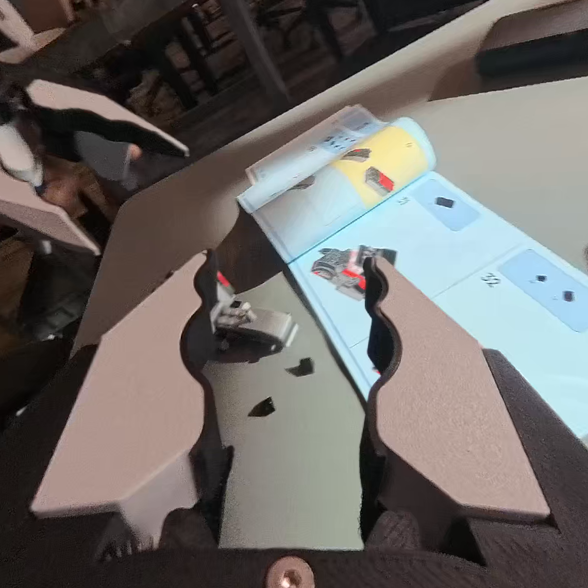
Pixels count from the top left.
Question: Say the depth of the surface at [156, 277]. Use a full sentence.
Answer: Seen from the camera, the surface at [156, 277] lies at a depth of 39.3 centimetres.

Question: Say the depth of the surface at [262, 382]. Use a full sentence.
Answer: Seen from the camera, the surface at [262, 382] lies at a depth of 25.7 centimetres.

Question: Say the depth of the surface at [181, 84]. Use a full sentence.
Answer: Seen from the camera, the surface at [181, 84] lies at a depth of 234.1 centimetres.

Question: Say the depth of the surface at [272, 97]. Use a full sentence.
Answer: Seen from the camera, the surface at [272, 97] lies at a depth of 175.2 centimetres.

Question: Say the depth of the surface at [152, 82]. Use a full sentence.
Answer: Seen from the camera, the surface at [152, 82] lies at a depth of 383.6 centimetres.

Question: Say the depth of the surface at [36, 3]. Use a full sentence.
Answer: Seen from the camera, the surface at [36, 3] lies at a depth of 202.7 centimetres.

